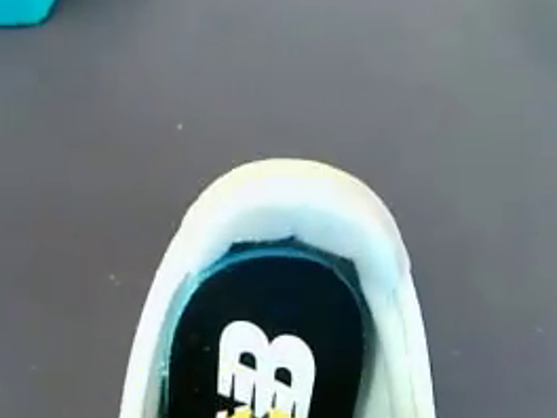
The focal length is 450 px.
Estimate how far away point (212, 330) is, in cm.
11.4
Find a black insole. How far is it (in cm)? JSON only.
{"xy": [271, 326], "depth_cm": 11.4}
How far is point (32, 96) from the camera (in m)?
0.23
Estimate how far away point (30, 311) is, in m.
0.20
